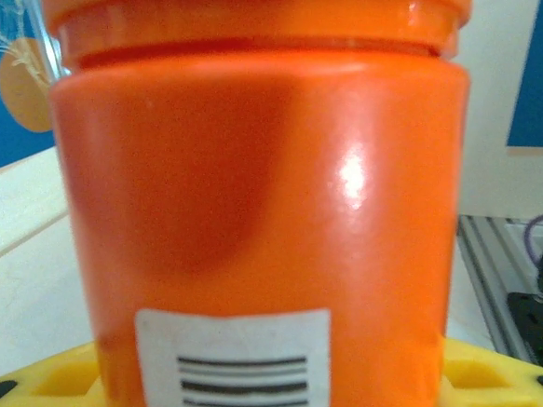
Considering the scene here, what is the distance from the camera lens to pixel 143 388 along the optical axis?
0.051m

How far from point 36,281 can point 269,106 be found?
0.601 meters

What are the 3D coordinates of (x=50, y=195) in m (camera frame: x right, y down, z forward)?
(-0.425, -0.016, 0.698)

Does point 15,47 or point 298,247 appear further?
point 15,47

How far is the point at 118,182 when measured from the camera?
0.148 feet

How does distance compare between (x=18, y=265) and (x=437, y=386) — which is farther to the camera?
(x=18, y=265)

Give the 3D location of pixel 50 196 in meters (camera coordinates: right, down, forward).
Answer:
(-0.425, -0.014, 0.698)

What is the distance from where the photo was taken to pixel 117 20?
0.143 feet

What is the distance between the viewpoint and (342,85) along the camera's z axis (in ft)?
0.135

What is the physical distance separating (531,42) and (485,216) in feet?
0.897

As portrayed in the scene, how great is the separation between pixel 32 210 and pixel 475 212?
788 mm

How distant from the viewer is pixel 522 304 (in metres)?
0.423

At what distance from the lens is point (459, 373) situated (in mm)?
69

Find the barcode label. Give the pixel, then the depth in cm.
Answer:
(234,368), 4.7 cm

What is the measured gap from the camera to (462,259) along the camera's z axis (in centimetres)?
51.7

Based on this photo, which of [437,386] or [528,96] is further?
[528,96]

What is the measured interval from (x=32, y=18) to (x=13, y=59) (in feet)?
0.293

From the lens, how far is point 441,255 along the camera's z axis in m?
0.053
